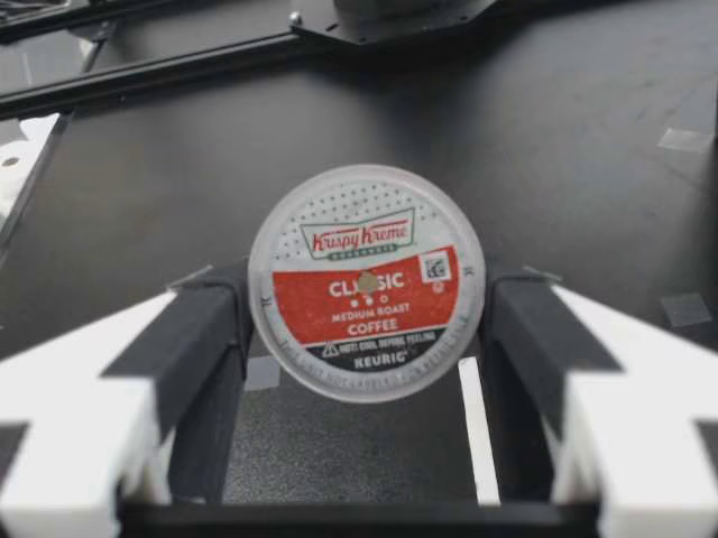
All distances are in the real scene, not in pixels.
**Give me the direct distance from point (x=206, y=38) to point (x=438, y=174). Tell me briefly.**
Going straight from point (x=206, y=38) to point (x=438, y=174) covers 33.3 centimetres.

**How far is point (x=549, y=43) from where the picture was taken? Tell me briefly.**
Point (x=549, y=43) lies at roughly 53.6 centimetres from the camera.

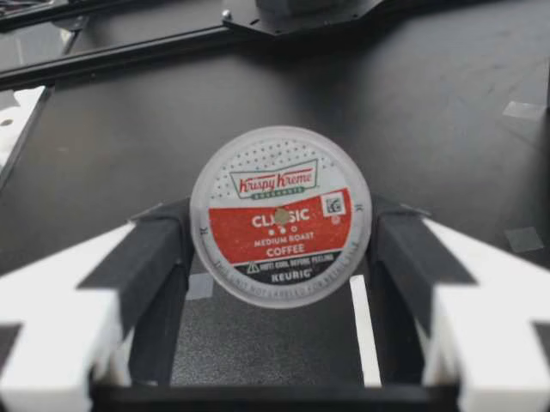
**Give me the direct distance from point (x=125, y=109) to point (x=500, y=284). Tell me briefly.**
Going straight from point (x=125, y=109) to point (x=500, y=284) covers 53.0 centimetres.

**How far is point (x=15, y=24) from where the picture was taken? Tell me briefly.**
Point (x=15, y=24) lies at roughly 79.4 centimetres from the camera.

